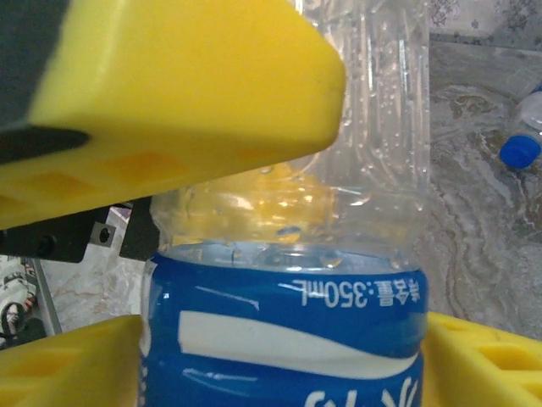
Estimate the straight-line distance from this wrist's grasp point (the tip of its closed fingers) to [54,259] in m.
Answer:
0.075

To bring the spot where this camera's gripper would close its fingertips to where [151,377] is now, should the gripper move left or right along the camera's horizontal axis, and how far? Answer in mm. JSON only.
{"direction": "left", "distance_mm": 25}

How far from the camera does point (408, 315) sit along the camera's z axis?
64 mm

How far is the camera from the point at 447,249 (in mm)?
320

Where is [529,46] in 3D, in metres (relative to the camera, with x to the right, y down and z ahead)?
(0.377, -0.230, 0.480)

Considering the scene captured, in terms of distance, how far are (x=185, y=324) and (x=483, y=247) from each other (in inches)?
12.97

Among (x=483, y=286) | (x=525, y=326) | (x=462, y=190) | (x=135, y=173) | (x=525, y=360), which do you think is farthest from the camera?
(x=462, y=190)

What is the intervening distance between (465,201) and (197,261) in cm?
35.5

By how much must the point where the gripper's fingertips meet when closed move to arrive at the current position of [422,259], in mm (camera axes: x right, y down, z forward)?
(146, 19, 229)

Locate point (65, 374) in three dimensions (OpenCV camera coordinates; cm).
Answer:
(-3.9, 3.2, 6.2)

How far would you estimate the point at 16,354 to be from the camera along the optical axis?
70 mm

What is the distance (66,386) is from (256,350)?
0.038 meters

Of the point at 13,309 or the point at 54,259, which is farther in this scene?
the point at 13,309

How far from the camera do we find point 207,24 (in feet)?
0.131

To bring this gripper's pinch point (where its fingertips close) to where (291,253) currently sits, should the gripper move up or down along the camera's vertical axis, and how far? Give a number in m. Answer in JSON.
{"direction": "up", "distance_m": 0.026}

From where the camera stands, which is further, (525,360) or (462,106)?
(462,106)

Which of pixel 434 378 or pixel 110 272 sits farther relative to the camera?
pixel 110 272

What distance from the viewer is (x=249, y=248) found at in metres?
0.065

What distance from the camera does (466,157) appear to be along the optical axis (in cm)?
37.9

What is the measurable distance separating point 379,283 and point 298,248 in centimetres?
1.7

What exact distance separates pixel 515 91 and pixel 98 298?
604 mm

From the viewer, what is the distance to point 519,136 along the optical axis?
32.6cm

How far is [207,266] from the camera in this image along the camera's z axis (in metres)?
0.064

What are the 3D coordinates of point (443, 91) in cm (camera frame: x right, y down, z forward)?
(24.1, -15.7, 46.2)

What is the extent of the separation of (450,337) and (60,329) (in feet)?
1.605

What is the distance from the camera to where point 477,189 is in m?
0.349

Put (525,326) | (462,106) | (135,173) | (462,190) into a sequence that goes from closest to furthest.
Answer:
(135,173)
(525,326)
(462,190)
(462,106)
